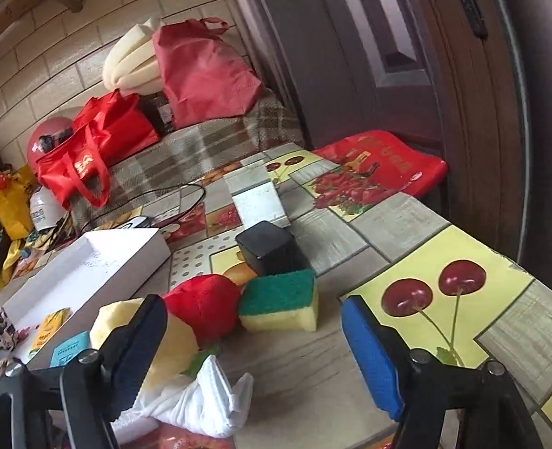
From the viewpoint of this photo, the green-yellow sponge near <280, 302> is 205 millimeters away.
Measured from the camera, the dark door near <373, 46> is 573 millimeters away.
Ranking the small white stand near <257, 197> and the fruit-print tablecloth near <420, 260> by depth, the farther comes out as the small white stand.
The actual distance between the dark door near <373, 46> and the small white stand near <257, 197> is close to 516 millimeters.
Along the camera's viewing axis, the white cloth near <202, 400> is 137 millimeters out.
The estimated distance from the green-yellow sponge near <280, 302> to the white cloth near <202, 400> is 92 millimeters.
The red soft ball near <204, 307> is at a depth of 194 millimeters.
